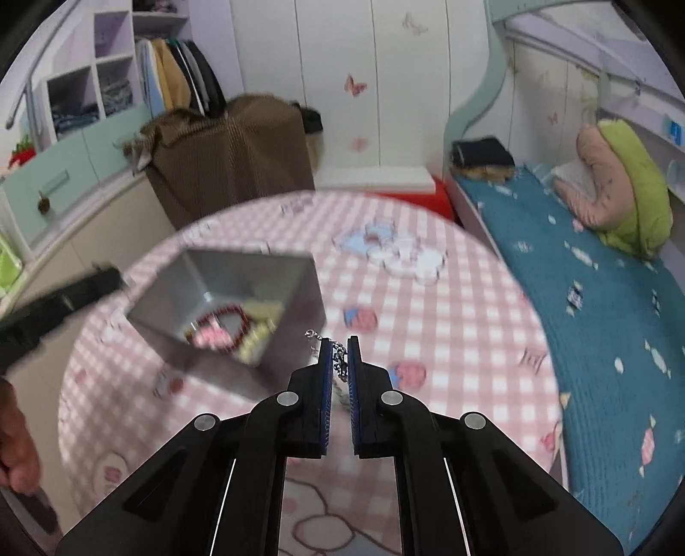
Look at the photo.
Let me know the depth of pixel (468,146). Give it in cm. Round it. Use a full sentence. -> Pixel (468,146) lies at roughly 109 centimeters from the camera.
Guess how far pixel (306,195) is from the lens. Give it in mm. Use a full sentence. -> Looking through the camera, pixel (306,195) is about 435 millimeters away.
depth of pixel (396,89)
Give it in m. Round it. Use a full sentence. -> Pixel (396,89) appears at a camera distance of 1.12 meters.
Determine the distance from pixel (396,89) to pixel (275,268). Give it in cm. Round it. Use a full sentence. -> As the crow flies, pixel (396,89) to pixel (275,268) is 143 centimeters.
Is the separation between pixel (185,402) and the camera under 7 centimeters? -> no
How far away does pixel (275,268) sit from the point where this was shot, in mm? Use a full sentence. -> Measured from the camera, pixel (275,268) is 210 millimeters away.
